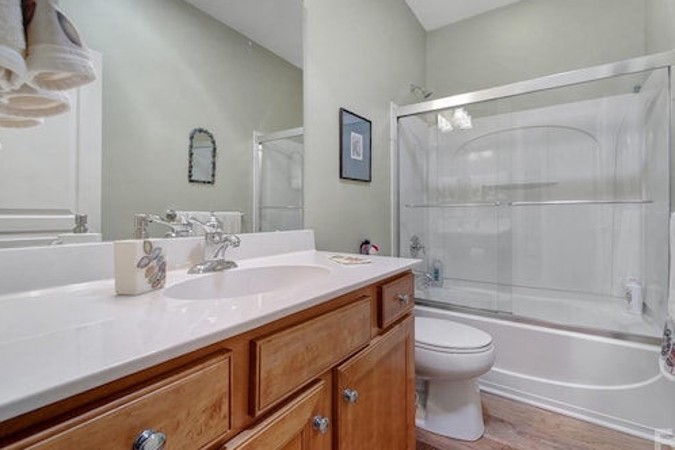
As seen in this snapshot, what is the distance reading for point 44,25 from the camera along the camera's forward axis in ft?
1.44

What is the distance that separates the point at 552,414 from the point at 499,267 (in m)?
0.94

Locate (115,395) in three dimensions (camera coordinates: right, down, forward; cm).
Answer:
(-25, 19, 38)

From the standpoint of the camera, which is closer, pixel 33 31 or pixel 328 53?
pixel 33 31

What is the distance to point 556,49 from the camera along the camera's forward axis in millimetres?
2055

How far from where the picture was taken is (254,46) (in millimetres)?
1237

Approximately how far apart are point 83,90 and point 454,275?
2304mm

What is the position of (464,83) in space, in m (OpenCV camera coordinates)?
(1.05, -1.16, 2.42)

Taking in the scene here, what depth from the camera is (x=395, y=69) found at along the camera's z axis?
2132 mm

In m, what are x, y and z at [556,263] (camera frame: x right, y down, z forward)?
(1.57, 0.27, 2.09)

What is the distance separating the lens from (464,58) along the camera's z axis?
241cm

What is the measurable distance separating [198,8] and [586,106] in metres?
2.30

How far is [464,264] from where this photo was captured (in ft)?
7.62

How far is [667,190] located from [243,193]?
2.00 m

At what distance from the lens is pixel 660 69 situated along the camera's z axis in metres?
1.40

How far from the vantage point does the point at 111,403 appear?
1.22 ft

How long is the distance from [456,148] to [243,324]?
7.58 ft

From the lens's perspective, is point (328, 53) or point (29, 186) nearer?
point (29, 186)

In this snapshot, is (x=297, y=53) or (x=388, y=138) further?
(x=388, y=138)

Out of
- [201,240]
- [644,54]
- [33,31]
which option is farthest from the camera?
[644,54]

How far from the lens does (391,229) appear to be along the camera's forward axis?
7.07ft

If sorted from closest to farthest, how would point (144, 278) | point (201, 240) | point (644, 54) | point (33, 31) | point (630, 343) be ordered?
point (33, 31) < point (144, 278) < point (201, 240) < point (630, 343) < point (644, 54)

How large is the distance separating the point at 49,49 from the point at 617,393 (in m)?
2.17
